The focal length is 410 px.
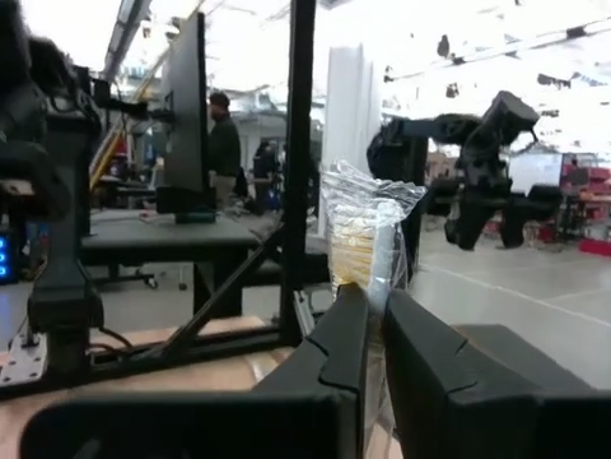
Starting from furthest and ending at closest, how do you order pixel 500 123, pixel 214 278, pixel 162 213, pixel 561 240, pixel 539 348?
pixel 561 240, pixel 539 348, pixel 162 213, pixel 214 278, pixel 500 123

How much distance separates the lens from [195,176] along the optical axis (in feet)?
3.453

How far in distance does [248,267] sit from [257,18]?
4.523m

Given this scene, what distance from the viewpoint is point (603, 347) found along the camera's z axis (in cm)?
273.1

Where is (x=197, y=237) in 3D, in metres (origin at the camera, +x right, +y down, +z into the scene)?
(-0.274, 0.022, 1.081)

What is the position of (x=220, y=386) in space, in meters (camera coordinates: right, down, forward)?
(-0.128, 0.240, 0.635)

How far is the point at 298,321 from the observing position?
0.779m

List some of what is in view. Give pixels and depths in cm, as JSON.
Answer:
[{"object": "wrapped toothbrush", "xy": [362, 242], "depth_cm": 11.0}]

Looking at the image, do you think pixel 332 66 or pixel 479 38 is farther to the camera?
pixel 479 38

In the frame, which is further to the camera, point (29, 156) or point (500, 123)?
point (500, 123)

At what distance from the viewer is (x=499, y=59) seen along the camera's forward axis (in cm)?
476.3

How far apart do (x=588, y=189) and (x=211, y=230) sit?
5.235m

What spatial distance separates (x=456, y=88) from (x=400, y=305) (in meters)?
5.384

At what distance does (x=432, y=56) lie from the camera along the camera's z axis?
481.2cm

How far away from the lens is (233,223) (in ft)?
4.318

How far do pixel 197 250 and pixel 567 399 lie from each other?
42.16 inches

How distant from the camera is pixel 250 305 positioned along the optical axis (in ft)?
3.698

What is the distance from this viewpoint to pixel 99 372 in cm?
64.4
